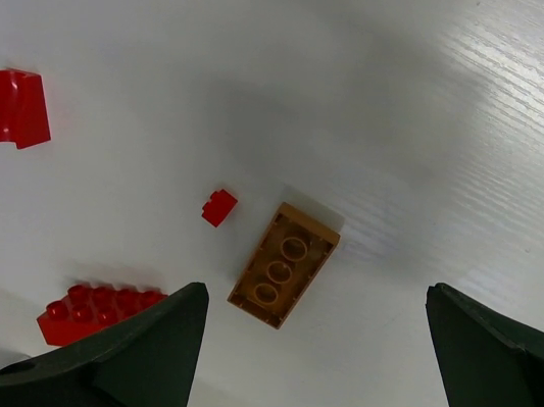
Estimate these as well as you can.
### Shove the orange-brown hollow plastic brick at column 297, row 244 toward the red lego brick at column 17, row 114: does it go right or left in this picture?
left

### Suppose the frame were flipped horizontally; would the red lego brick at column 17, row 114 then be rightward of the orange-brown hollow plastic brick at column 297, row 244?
yes

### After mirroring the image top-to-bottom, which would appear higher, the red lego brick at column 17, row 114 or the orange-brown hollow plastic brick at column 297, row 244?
the orange-brown hollow plastic brick

